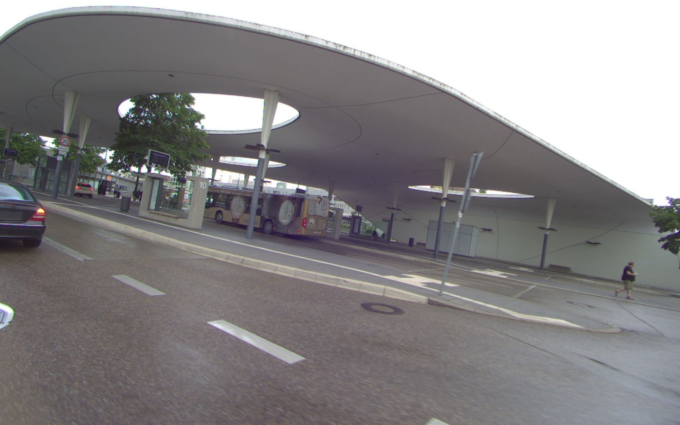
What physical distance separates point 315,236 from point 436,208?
1144 inches

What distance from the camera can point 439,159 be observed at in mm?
24733

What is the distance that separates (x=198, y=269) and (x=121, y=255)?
205 cm

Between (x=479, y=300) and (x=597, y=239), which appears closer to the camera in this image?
(x=479, y=300)

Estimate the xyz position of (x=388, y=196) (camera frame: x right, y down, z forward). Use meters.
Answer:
(6.69, -3.59, 50.13)

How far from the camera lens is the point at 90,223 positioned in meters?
14.6

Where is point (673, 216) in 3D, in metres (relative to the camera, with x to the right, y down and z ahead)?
(23.86, -0.40, 25.13)

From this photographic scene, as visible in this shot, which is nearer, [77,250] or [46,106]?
[77,250]

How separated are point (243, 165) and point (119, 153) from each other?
27004 millimetres

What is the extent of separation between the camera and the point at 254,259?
32.4ft

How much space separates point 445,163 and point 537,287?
1070cm

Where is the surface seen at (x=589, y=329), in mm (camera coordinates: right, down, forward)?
(5538, 2310, 7822)

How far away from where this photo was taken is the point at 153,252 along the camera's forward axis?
971cm

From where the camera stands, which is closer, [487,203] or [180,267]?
[180,267]

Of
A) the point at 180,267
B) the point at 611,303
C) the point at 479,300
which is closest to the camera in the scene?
the point at 180,267

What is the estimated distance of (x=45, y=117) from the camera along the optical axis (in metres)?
33.6

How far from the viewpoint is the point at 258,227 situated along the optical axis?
25.4 metres

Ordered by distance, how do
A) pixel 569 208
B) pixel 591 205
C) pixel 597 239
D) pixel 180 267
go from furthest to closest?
pixel 597 239 > pixel 569 208 > pixel 591 205 > pixel 180 267

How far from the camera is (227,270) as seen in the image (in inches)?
337

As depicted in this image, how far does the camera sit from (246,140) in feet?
102

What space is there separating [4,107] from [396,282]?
4145 cm

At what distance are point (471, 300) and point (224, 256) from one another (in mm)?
6757

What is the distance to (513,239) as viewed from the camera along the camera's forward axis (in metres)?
42.7
